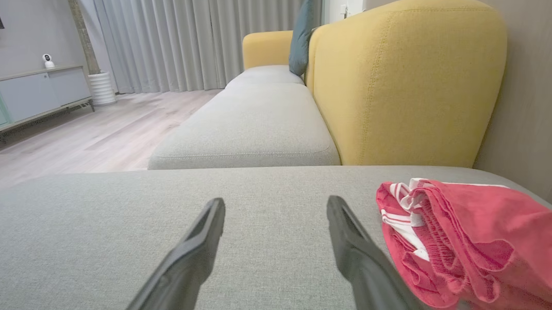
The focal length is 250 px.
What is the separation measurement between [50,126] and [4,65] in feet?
2.07

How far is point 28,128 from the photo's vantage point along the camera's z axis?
2372mm

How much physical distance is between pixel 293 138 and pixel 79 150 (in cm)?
176.1

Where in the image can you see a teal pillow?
(300,36)

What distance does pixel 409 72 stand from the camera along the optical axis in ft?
1.80

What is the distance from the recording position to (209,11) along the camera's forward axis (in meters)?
3.50

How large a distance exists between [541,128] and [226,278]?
627 millimetres

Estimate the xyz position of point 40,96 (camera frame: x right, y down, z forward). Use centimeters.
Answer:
(-209.1, -52.5, 223.2)

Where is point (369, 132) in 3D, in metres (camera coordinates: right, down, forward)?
(0.223, -0.053, 0.615)

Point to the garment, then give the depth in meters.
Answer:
(483, 246), 0.190 meters

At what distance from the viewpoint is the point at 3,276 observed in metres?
0.28

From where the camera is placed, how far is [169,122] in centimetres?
231.3

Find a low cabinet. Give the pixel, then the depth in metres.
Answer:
[10,103], 1.952 metres

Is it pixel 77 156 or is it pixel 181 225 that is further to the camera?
pixel 77 156

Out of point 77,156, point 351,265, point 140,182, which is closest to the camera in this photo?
point 351,265

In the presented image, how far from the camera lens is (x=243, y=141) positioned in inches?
28.91

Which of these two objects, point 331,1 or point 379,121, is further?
point 331,1

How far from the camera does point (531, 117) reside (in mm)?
499

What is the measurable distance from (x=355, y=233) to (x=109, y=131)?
2.53 meters

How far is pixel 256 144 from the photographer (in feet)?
2.37
